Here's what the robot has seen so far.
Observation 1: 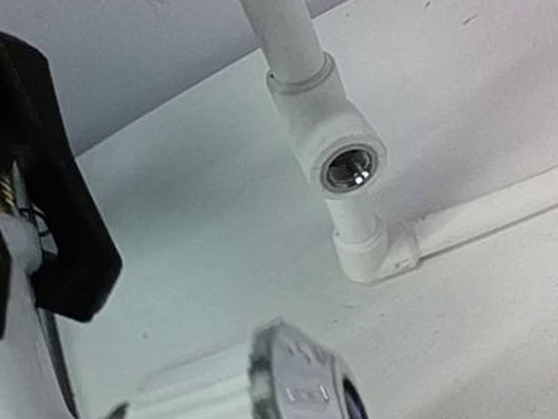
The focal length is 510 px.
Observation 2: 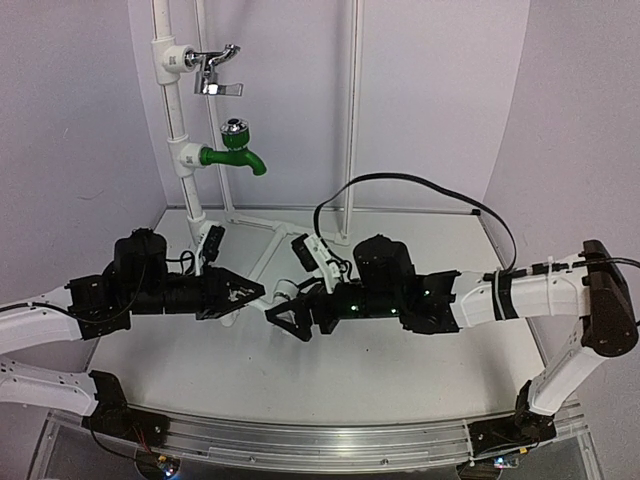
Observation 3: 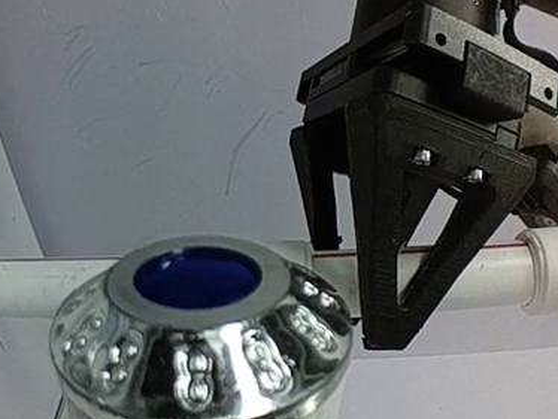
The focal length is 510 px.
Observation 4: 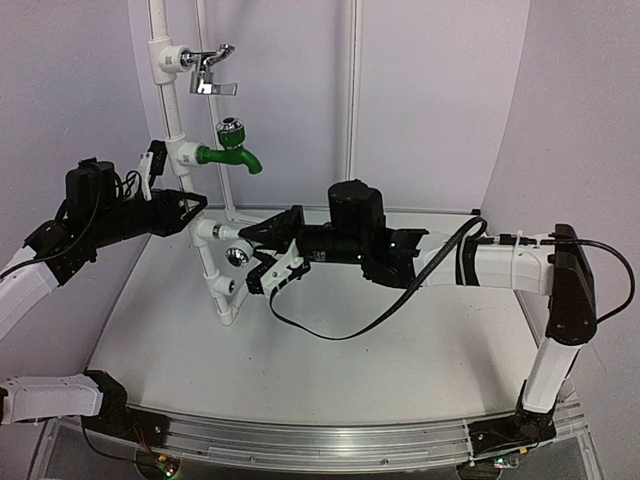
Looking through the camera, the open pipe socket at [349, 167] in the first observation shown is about 232mm away.
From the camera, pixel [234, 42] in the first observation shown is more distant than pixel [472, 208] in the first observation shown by 268mm.
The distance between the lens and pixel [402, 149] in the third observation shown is 150mm.
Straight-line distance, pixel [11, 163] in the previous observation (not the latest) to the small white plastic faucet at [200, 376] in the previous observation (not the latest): 604mm.
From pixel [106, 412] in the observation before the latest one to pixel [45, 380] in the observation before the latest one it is 664mm.
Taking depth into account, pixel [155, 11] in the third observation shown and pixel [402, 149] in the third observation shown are 396mm apart.
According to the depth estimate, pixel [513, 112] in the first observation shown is 416mm from the camera.
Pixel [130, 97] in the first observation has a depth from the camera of 584mm.
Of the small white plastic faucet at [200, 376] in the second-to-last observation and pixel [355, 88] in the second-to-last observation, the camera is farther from pixel [355, 88] in the second-to-last observation.
